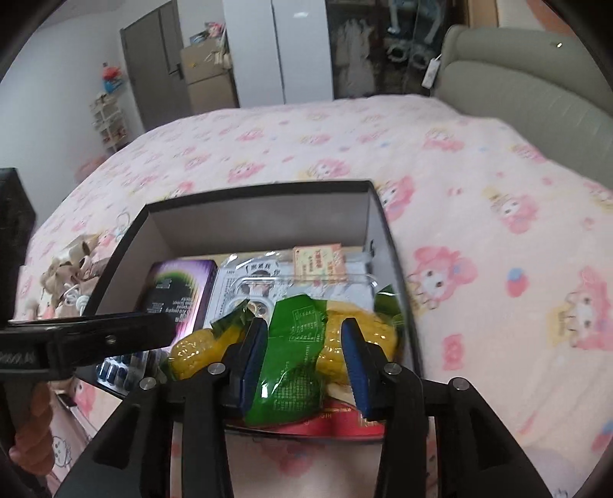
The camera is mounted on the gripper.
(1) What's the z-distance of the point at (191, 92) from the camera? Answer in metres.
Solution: 1.52m.
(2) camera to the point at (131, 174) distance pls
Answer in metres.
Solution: 0.62m.
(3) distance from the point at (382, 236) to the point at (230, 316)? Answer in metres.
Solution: 0.15m.
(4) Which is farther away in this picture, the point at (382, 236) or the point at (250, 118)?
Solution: The point at (250, 118).
